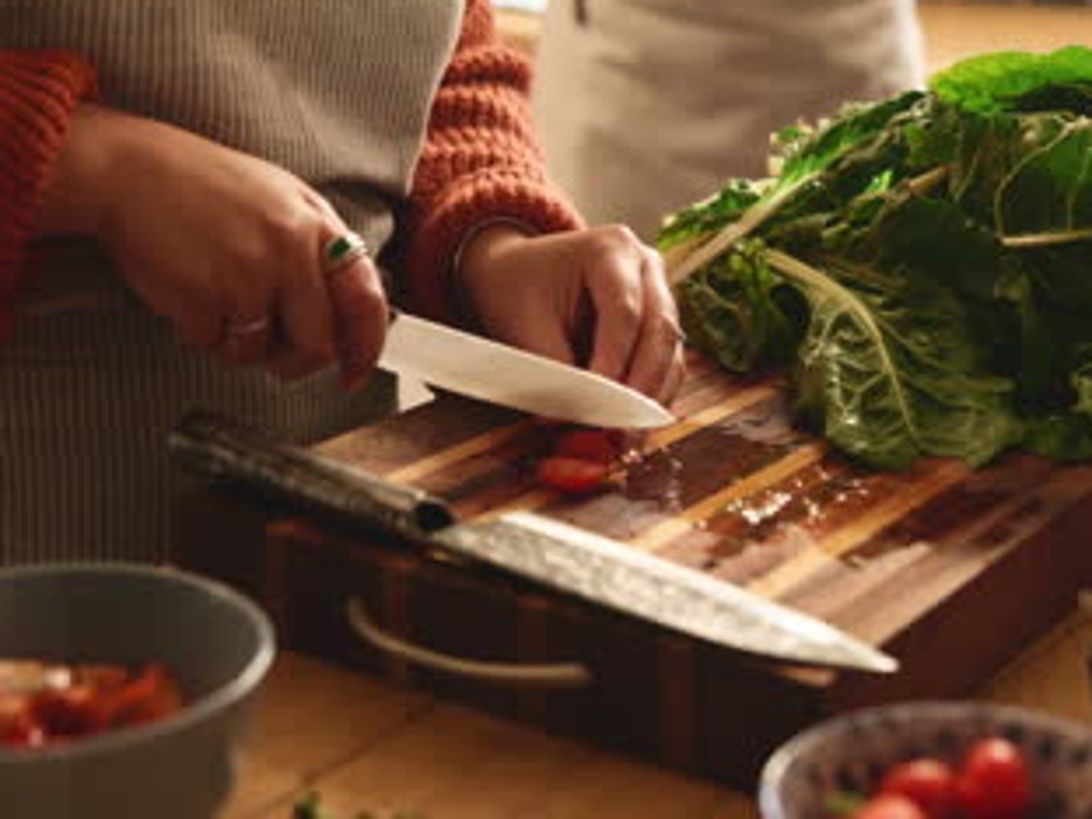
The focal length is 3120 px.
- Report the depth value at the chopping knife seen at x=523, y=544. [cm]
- Estimated at 129.9 centimeters.
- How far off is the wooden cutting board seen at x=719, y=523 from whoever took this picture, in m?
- About 1.383 meters from the camera.
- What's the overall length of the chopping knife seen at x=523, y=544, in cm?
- I'd guess 31.5 centimeters.
